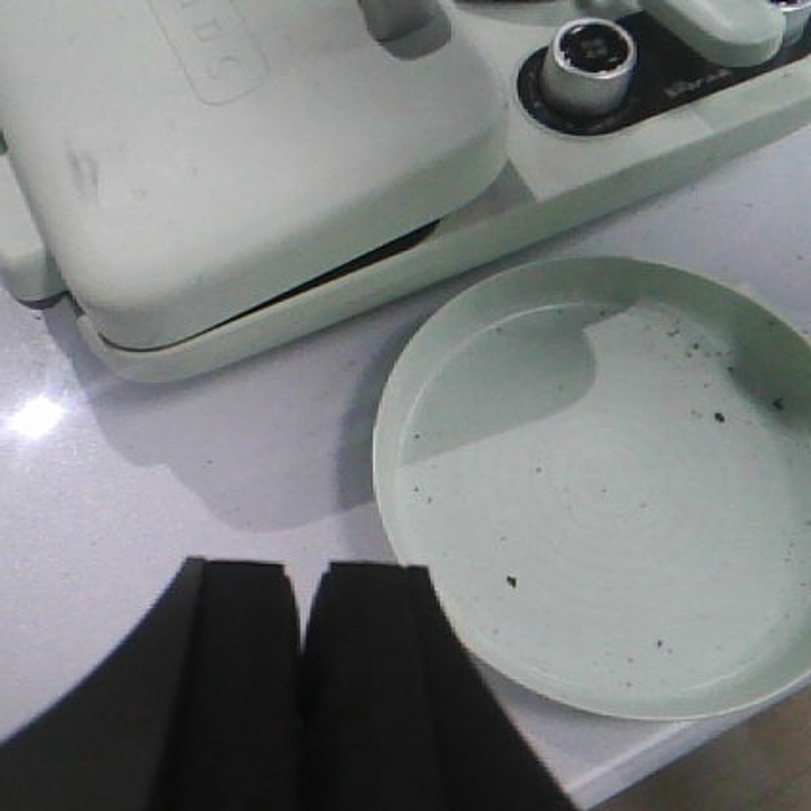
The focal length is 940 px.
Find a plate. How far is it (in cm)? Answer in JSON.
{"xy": [626, 473], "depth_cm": 36.6}
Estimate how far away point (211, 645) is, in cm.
9.3
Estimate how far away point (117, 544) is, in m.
0.364
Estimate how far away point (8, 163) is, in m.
0.337
